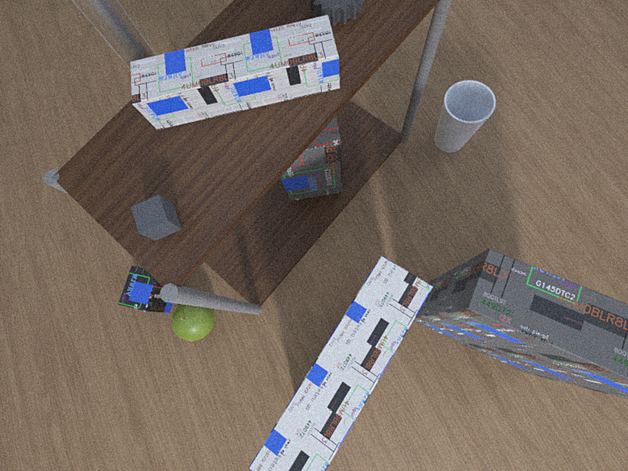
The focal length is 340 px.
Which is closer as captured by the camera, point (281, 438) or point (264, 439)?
point (281, 438)

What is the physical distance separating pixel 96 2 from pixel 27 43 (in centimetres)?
62.7

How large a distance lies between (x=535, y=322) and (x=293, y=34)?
0.307 m

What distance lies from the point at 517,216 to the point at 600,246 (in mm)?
132

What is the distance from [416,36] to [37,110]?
81.2 cm

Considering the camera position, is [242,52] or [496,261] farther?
[242,52]

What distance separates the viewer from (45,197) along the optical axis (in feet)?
2.226

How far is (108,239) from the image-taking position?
0.642 meters

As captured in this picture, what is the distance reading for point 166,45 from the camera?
2.452ft

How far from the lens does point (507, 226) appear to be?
1.889 ft

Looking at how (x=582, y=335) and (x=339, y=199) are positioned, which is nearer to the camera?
(x=582, y=335)

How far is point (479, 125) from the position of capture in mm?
529

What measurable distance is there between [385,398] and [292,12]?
1.735ft

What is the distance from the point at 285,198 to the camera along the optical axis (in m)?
0.617

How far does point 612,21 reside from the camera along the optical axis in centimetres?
65.6

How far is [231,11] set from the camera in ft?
1.206

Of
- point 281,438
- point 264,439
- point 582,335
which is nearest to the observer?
point 582,335

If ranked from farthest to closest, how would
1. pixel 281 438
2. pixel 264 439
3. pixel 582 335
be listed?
1. pixel 264 439
2. pixel 281 438
3. pixel 582 335

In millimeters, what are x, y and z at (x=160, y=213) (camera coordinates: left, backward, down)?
(128, -285, -18)

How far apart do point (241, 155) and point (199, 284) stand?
1.147 feet

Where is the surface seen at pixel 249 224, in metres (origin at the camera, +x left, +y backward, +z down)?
(0.115, -0.611, -0.020)

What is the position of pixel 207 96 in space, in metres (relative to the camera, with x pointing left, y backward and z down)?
(0.095, -0.306, -0.124)

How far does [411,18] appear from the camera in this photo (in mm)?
342
